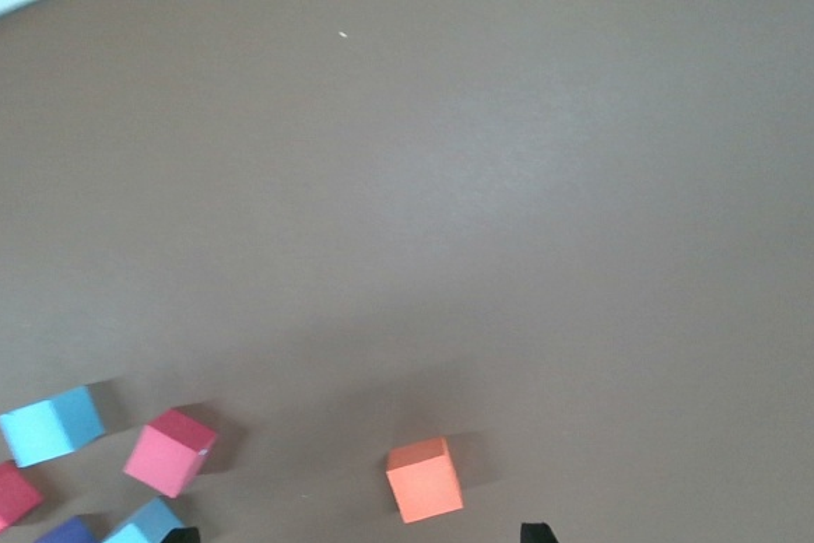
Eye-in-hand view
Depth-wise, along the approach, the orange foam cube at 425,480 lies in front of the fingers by 14.5 inches.
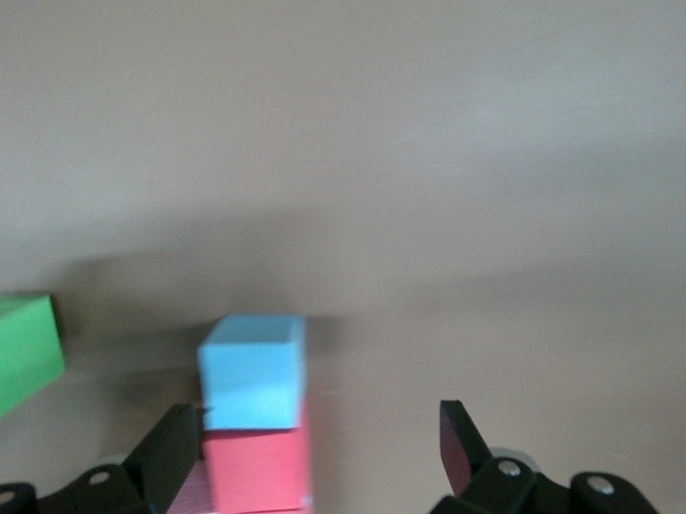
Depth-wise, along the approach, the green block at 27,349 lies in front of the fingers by 5.0 inches.
